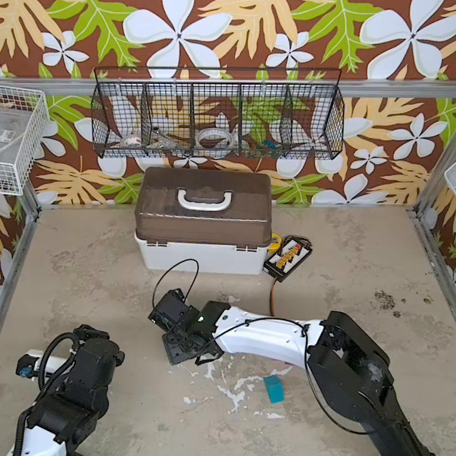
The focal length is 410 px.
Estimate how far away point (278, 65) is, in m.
0.922
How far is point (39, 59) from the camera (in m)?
0.915
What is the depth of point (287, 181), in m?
1.195
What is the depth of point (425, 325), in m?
0.990
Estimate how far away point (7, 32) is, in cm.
86.6
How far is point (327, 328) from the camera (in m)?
0.554
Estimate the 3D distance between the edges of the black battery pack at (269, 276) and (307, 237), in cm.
16.0
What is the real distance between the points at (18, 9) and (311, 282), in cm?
90.9
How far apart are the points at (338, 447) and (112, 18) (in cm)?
99.2
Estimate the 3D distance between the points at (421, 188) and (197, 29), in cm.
80.5
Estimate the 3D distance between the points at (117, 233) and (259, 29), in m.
0.637
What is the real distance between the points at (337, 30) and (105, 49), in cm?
50.1
